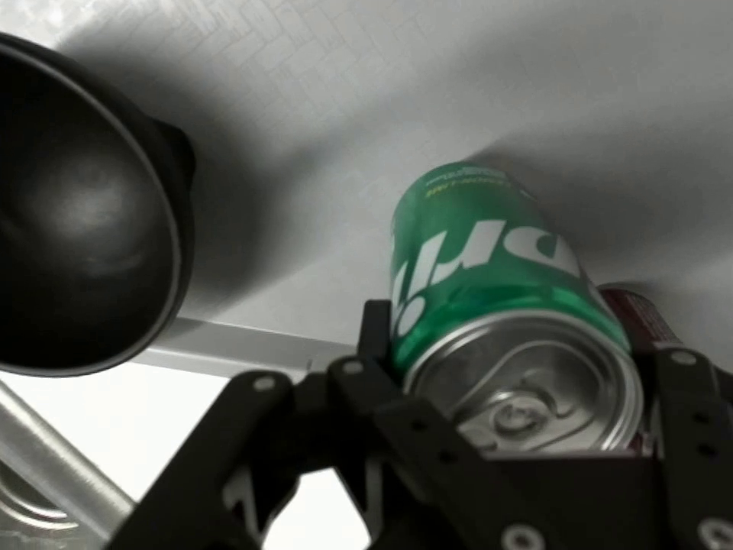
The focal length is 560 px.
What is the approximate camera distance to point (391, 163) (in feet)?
0.753

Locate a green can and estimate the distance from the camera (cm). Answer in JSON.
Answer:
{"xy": [486, 236], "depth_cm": 15.1}

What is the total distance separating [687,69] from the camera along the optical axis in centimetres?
20.4

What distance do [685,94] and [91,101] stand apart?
0.207m

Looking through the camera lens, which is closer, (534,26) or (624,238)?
(534,26)

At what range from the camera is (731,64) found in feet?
0.664

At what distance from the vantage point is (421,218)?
7.03 inches

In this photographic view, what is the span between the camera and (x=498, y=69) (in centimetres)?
20.9

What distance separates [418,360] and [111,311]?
0.155 meters

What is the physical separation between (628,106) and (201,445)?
0.197 m

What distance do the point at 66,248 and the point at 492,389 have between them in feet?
0.631

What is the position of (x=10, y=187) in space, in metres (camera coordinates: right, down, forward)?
(-0.140, -0.034, 0.224)

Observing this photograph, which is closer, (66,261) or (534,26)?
(534,26)

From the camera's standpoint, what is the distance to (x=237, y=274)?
10.18 inches

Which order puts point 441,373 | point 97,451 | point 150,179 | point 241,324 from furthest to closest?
1. point 97,451
2. point 241,324
3. point 150,179
4. point 441,373

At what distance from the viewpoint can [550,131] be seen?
0.219m

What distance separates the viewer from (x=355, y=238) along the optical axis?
0.246 meters

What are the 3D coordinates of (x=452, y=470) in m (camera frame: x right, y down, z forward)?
(0.013, 0.028, 0.081)
